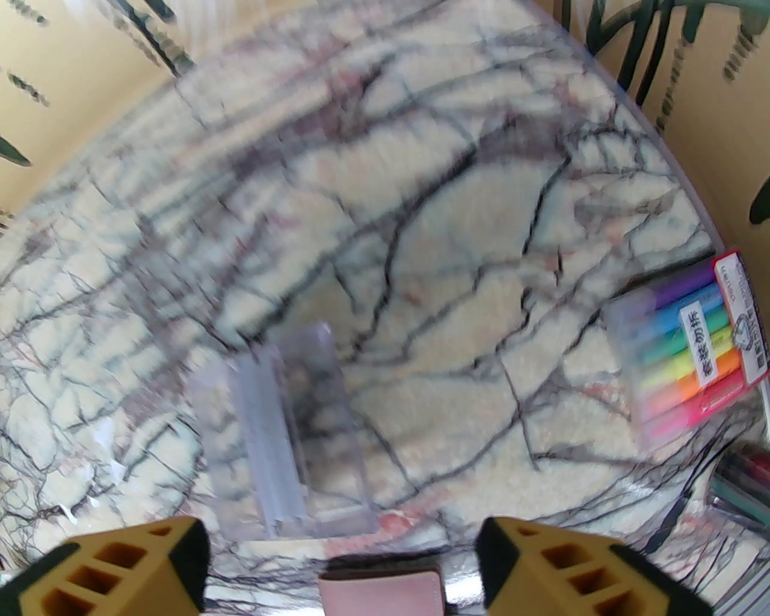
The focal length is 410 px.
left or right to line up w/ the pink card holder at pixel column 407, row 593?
Right.
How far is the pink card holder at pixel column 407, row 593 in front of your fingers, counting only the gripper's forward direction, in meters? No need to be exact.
Approx. 0.04 meters.
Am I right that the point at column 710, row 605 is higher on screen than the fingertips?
No.
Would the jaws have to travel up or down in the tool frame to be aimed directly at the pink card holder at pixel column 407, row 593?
Down.
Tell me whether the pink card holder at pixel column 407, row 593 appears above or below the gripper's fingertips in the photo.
Below.
